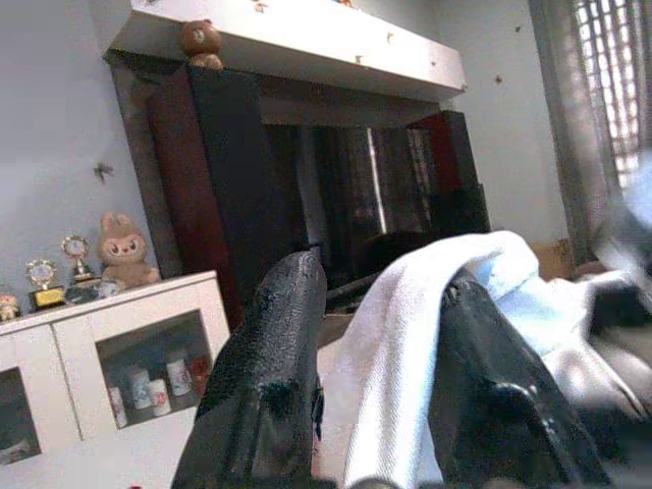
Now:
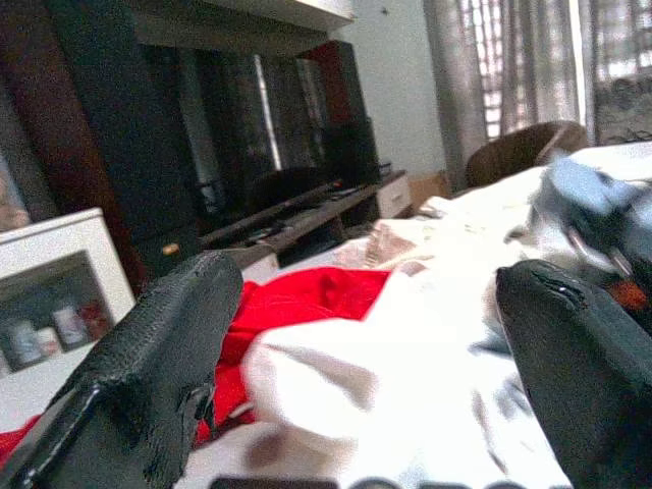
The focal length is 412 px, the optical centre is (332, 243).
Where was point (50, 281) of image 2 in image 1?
[169, 335]
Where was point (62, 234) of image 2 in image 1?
[182, 293]
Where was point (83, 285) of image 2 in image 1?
[194, 341]
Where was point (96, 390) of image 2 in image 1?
on the gripper
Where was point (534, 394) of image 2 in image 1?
on the gripper
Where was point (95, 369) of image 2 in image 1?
on the gripper
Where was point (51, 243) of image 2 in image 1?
[172, 300]
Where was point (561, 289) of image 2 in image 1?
on the gripper
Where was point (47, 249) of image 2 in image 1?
[168, 305]
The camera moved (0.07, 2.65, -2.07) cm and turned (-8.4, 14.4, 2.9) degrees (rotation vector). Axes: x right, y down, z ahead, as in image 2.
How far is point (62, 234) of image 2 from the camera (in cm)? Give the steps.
Match in image 1: (182, 293)
Lens distortion: small
Without the rotation = (182, 293) rotated by (8.4, -14.4, -2.9) degrees = (54, 246)
Disparity in y = 246 - 234 = 12 px
Pixels from centre = 246 - 243 = 3 px
Depth = (focal length · move down - pixels from centre · move ahead) / disparity = (412 · 2.65 - 3 · (-2.07)) / 12 = (1091.8 - (-6.21)) / 12 = 1098.01 / 12 = 91.5 cm
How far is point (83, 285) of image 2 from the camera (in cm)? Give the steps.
Match in image 1: (194, 341)
Lens distortion: small
Without the rotation = (194, 341) rotated by (8.4, -14.4, -2.9) degrees = (75, 297)
Disparity in y = 297 - 285 = 12 px
Pixels from centre = 297 - 243 = 54 px
Depth = (focal length · move down - pixels from centre · move ahead) / disparity = (412 · 2.65 - 54 · (-2.07)) / 12 = (1091.8 - (-111.78)) / 12 = 1203.58 / 12 = 100.3 cm
